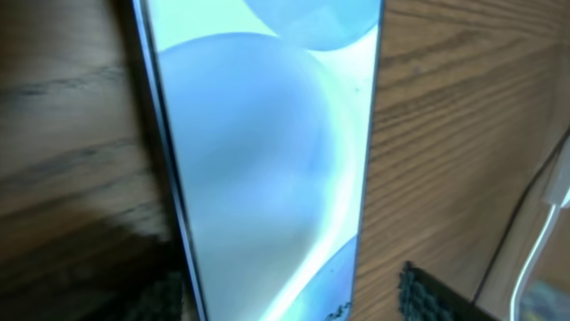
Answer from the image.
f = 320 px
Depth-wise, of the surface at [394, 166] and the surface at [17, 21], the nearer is the surface at [17, 21].
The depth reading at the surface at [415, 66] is 0.137 meters.
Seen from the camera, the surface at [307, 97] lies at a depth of 0.090 meters.
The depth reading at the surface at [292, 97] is 0.086 meters.
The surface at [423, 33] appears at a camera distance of 0.133 meters.
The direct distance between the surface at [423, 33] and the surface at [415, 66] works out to 0.013 meters.
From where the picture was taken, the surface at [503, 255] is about 0.400 meters away.
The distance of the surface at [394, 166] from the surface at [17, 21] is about 0.141 meters.
